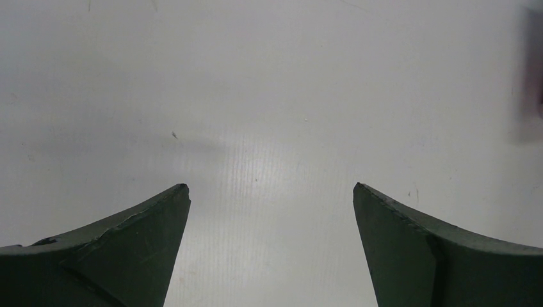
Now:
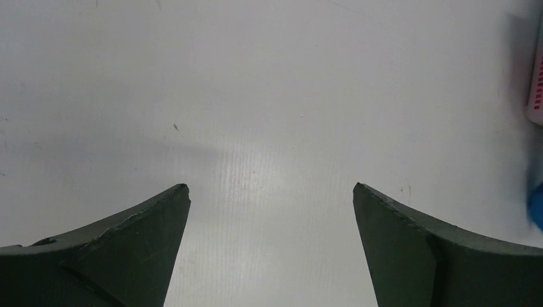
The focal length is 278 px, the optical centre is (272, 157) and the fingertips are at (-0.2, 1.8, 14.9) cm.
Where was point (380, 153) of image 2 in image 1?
[387, 156]
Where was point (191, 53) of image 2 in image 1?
[191, 55]
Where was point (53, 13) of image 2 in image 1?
[45, 14]
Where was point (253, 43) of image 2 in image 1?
[258, 42]
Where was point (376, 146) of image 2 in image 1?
[384, 148]
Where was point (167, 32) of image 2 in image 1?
[165, 33]
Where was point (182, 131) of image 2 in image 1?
[182, 133]
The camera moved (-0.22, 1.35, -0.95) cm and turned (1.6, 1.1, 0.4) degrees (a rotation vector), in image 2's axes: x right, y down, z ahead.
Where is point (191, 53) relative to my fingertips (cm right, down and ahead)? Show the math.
In image 1: (191, 55)
Lens distortion: small
With the camera's turn undone = (191, 55) rotated by (-1.6, -1.1, -0.4) degrees = (185, 64)
Parallax in y = 64 - 53 = 11 px
Pixels from centre = 64 - 157 = -93 px
Depth = (focal length * move down - pixels from centre * move ahead) / parallax = (278 * 1.35 - (-93) * (-0.95)) / 11 = (375.3 - 88.35) / 11 = 286.95 / 11 = 26.1 cm
Right of the camera = (x - centre x) * depth / focal length = (191 - 272) * 26.1 / 278 = -7.6 cm
Down from the camera = (y - centre y) * depth / focal length = (53 - 157) * 26.1 / 278 = -9.8 cm
Offset = (right, down, depth) - fingertips = (-7.6, -9.8, 26.1) - (-0.2, 1.8, 14.9) = (-7.4, -11.6, 11.2) cm
Would the fingertips close on that exact spot? no
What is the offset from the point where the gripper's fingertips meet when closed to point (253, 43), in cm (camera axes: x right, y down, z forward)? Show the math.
In image 1: (258, 42)
Lens distortion: small
With the camera's turn undone = (258, 42) rotated by (-1.6, -1.1, -0.4) degrees = (252, 51)
Parallax in y = 51 - 43 = 8 px, too small to triangulate
Depth ≈ 28.5 cm
Right of the camera = (x - centre x) * depth / focal length = (253 - 272) * 28.5 / 278 = -1.9 cm
Down from the camera = (y - centre y) * depth / focal length = (43 - 157) * 28.5 / 278 = -11.7 cm
Offset = (right, down, depth) - fingertips = (-1.9, -11.7, 28.5) - (-0.2, 1.8, 14.9) = (-1.7, -13.5, 13.6) cm
Would the fingertips close on that exact spot? no
